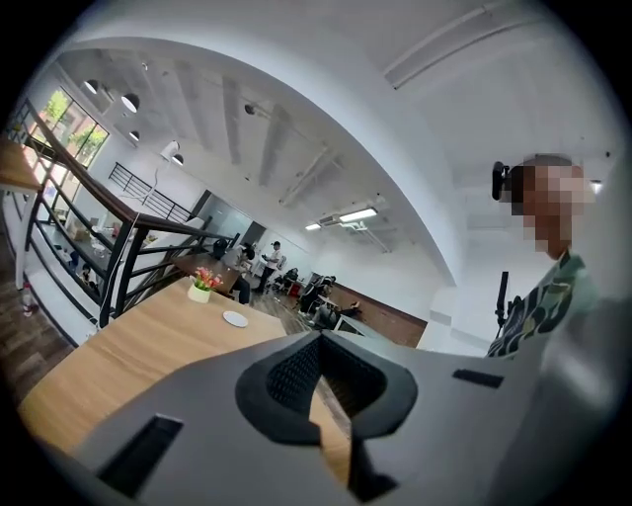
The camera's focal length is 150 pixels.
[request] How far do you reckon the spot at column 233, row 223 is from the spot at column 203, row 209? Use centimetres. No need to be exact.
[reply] 162 centimetres
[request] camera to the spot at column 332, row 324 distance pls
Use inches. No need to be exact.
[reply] 139 inches
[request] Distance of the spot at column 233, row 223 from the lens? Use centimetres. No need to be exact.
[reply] 662 centimetres
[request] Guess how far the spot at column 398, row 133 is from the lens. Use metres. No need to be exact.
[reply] 1.14 metres
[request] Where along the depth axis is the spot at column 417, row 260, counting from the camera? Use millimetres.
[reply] 3148 millimetres
